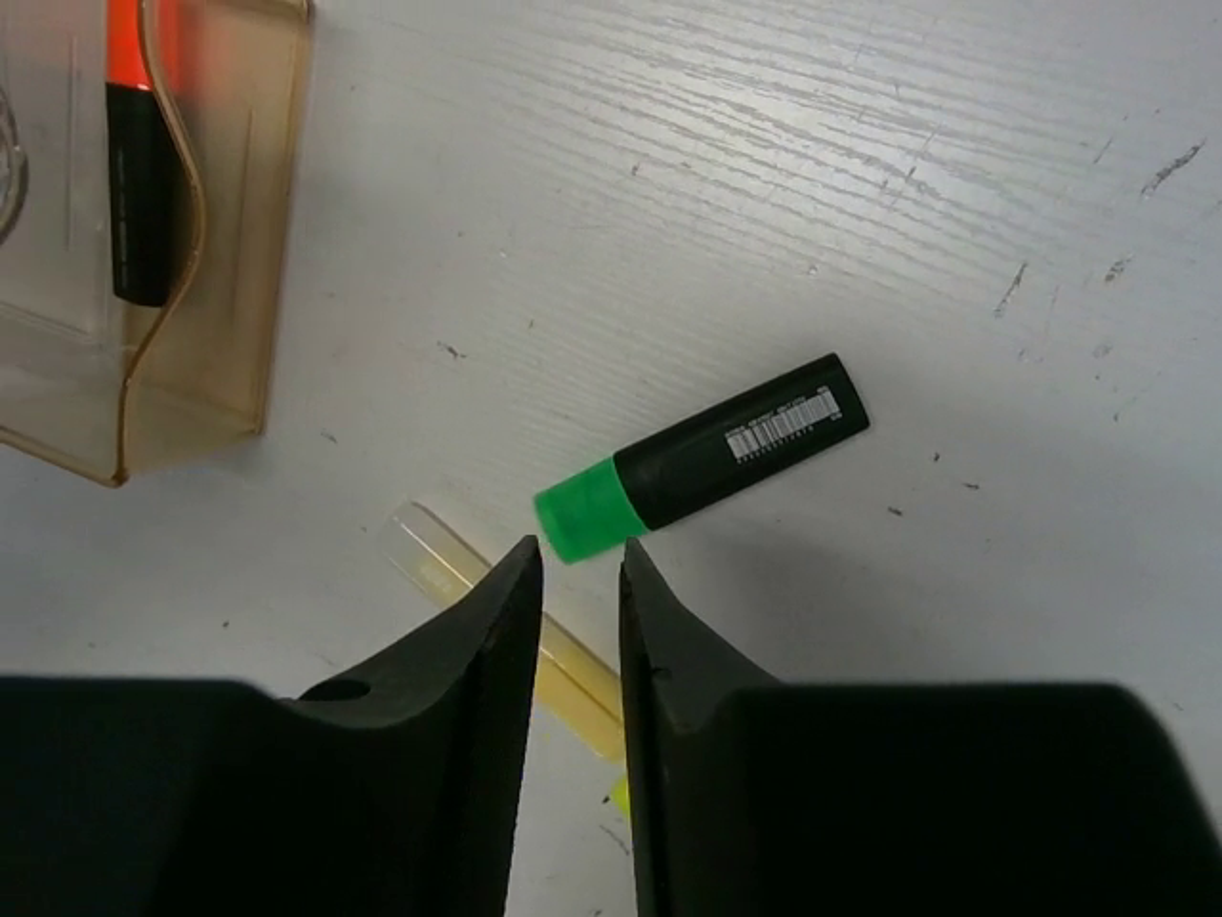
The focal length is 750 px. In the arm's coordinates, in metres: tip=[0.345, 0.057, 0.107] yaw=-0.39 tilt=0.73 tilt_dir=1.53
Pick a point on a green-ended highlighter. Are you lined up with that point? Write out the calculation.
Green-ended highlighter: at (757, 434)
Where the gripper would land if it went straight down: (670, 473)
Error right in the image: about 0.025 m
Error up in the image: about 0.013 m
Image right, in the arm's axes = (cos(yaw), sin(yaw)) = (cos(-0.39), sin(-0.39)) = (0.925, -0.380)
Image up, in the arm's axes = (-sin(yaw), cos(yaw)) = (0.380, 0.925)
Move = error right * image right + error up * image up = 0.025 * (0.925, -0.380) + 0.013 * (0.380, 0.925) = (0.028, 0.003) m
Goal = tip + move = (0.345, 0.057) + (0.028, 0.003) = (0.373, 0.060) m
Distance to move = sqrt(0.028^2 + 0.003^2) = 0.028 m
Lined up (within 0.02 m)? 0.028 >= 0.02, so no
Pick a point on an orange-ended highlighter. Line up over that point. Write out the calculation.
Orange-ended highlighter: at (146, 167)
Where the gripper would land if it went straight down: (670, 473)
Error right in the image: about -0.185 m
Error up in the image: about 0.096 m
Image right, in the arm's axes = (cos(yaw), sin(yaw)) = (cos(-0.39), sin(-0.39)) = (0.925, -0.380)
Image up, in the arm's axes = (-sin(yaw), cos(yaw)) = (0.380, 0.925)
Move = error right * image right + error up * image up = -0.185 * (0.925, -0.380) + 0.096 * (0.380, 0.925) = (-0.135, 0.159) m
Goal = tip + move = (0.345, 0.057) + (-0.135, 0.159) = (0.210, 0.216) m
Distance to move = sqrt((-0.135)^2 + 0.159^2) = 0.209 m
Already lined up (within 0.02 m)? 0.209 >= 0.02, so no
